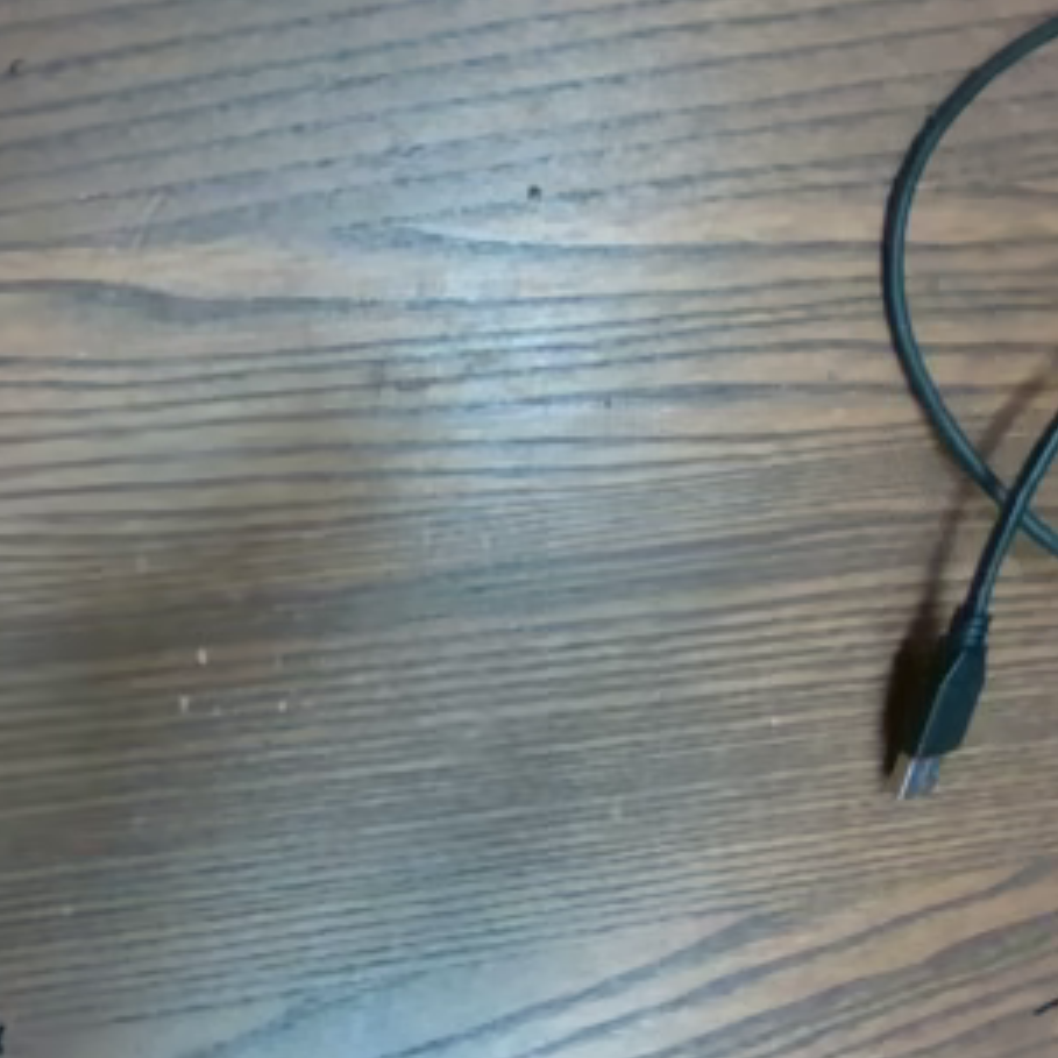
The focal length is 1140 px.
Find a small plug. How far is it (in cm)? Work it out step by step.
Position in the image: (934, 735)
Edges: (907, 797), (981, 616)
Apparent span = √((981 − 907)² + (797 − 616)²) = 196 px
Actual span ≈ 4.7 cm
Distance = focal length × actual span / apparent span = 1140 × 4.7 / 196 = 27.3 cm
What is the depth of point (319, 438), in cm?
23.9
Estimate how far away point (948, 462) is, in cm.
26.4
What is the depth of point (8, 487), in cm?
22.9
